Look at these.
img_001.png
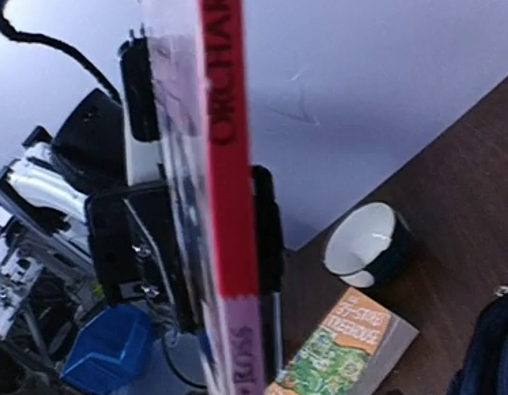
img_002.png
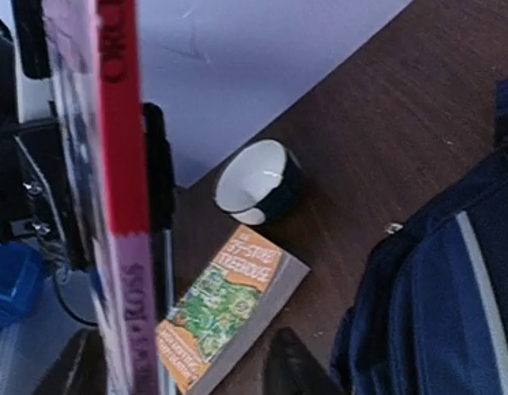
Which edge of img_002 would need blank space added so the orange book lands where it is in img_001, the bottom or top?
Top.
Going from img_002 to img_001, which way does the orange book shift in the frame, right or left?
Right.
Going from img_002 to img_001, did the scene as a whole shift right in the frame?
Yes.
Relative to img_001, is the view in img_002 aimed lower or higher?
Lower.
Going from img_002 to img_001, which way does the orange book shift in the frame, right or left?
Right.
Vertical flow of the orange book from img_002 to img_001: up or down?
Down.
